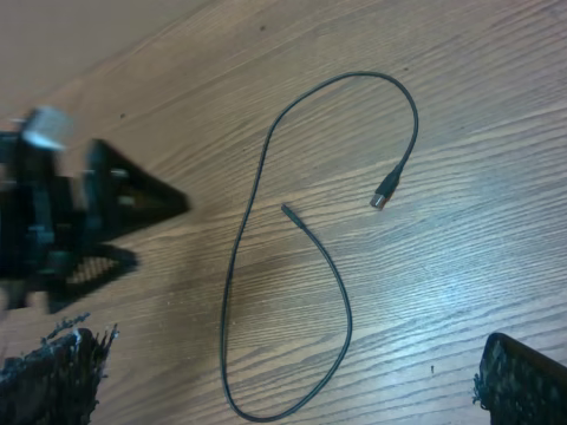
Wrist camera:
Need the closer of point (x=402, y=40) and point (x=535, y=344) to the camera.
Point (x=535, y=344).

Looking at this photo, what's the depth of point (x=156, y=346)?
Around 0.46 metres.

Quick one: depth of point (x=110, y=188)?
Around 0.23 metres.

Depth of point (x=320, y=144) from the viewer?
Around 0.45 metres.

